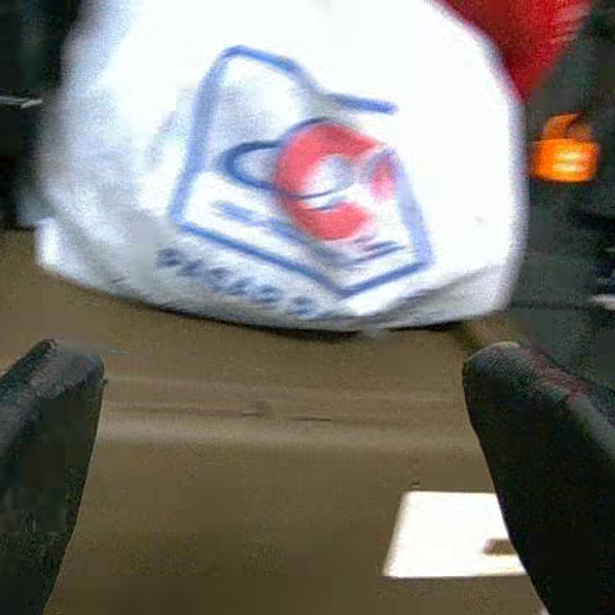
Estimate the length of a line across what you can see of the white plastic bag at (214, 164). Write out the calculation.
Actual size ≈ 31.1 cm
Endpoints: (38, 164), (520, 164)
Size in pixels = 520 − 38 = 482 px
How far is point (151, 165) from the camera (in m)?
0.287
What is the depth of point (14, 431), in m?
0.067
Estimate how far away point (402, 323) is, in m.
0.343
